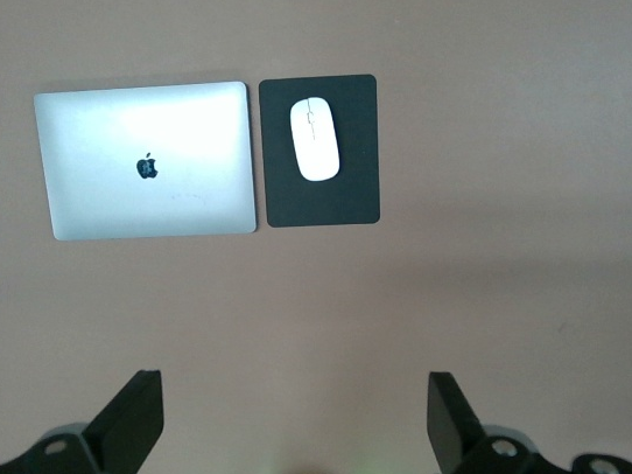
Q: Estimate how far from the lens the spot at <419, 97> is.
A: 61.8cm
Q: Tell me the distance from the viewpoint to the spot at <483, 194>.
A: 64.0cm
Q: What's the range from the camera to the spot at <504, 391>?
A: 69.8cm
